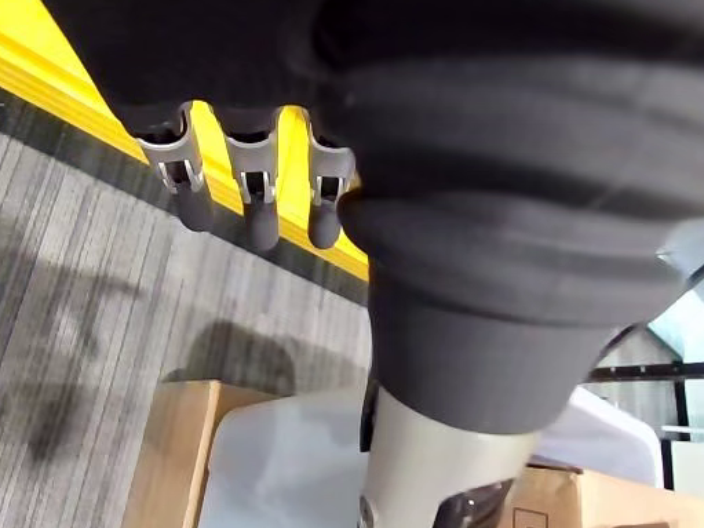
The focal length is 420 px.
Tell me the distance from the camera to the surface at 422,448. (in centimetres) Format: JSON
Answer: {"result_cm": 8}
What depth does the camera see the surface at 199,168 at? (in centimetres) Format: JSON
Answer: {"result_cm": 15}
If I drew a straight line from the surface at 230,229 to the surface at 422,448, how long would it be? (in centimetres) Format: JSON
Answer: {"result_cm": 65}
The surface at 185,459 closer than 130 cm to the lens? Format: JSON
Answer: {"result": true}
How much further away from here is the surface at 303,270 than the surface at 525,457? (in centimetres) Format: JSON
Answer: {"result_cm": 68}
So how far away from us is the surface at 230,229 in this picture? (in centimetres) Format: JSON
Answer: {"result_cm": 69}
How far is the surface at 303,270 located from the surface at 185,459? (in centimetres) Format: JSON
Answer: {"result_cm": 36}
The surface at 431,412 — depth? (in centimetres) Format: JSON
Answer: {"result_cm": 8}
